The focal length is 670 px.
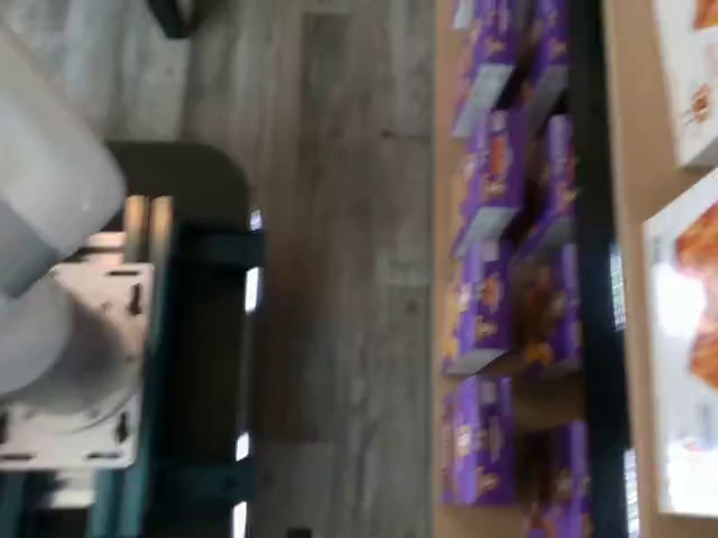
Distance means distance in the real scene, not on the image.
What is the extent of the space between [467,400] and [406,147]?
527mm

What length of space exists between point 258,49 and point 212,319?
26.22 inches

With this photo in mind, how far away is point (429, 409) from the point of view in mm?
1042

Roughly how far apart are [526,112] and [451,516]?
1.960 feet

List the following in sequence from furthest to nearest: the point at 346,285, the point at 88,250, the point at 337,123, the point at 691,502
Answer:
1. the point at 337,123
2. the point at 346,285
3. the point at 88,250
4. the point at 691,502

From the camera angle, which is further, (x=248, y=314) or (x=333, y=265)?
(x=333, y=265)

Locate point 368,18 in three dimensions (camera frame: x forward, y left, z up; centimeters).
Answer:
(124.8, 0.0, 48.2)

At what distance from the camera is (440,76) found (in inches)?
45.10

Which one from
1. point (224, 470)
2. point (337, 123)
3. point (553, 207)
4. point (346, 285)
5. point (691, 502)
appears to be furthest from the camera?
point (337, 123)

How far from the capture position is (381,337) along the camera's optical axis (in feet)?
3.505

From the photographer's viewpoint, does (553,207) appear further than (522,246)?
No

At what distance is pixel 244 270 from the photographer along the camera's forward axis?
727mm

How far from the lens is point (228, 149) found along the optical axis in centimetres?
115.0

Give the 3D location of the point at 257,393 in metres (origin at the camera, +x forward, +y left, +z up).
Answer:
(1.029, 0.169, -0.172)

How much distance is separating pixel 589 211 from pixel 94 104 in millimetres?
996

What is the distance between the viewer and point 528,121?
1051 millimetres

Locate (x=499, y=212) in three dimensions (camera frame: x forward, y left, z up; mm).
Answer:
(858, -166, 87)

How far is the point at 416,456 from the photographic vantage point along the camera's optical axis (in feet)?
3.340

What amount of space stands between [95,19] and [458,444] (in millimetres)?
974

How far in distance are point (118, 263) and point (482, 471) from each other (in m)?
0.450

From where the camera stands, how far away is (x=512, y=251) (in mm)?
1046

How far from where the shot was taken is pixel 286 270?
109.2 cm

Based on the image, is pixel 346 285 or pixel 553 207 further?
pixel 346 285
